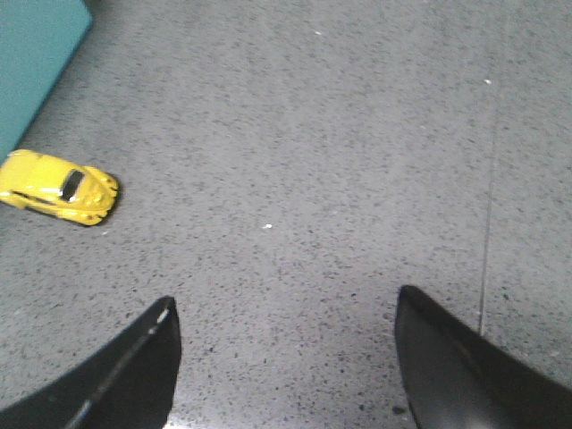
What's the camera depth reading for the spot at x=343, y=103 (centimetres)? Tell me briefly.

Maybe 36.7 cm.

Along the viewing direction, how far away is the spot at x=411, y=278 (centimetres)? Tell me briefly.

Roughly 29.7 cm.

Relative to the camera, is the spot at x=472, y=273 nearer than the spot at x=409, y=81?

Yes

